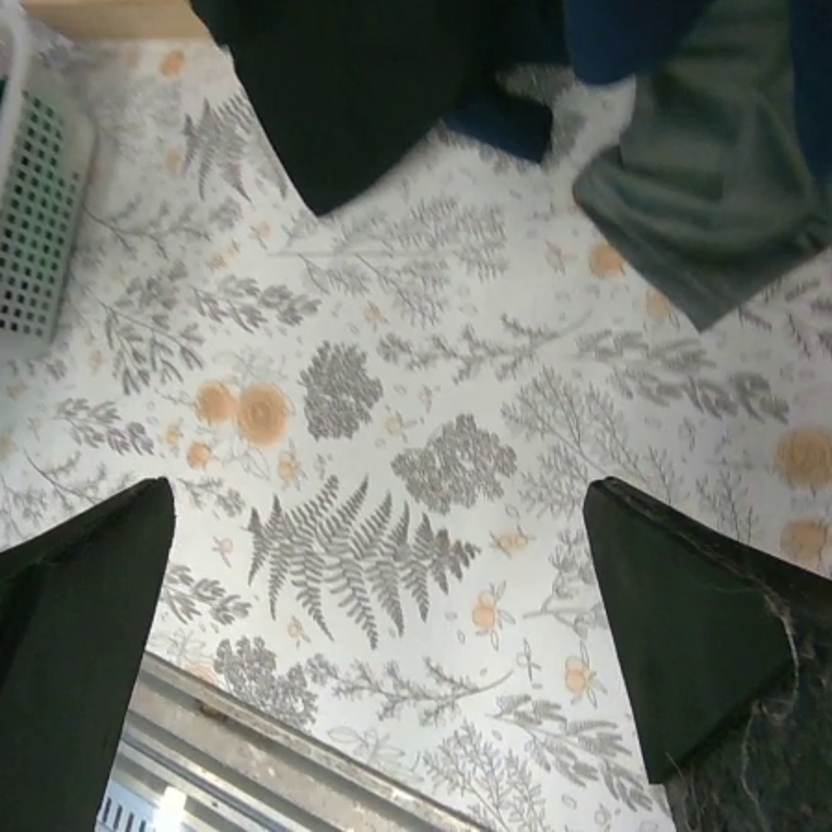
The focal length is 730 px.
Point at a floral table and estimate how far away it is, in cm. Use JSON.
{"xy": [525, 369], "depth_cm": 41.5}
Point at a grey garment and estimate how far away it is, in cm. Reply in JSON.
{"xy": [747, 165], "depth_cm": 34.4}
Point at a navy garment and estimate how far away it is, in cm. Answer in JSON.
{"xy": [627, 13], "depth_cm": 22.4}
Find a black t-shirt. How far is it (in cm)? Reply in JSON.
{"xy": [358, 54], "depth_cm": 40.1}
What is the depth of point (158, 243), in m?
0.544
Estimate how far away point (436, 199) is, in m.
0.452
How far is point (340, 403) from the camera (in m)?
0.463
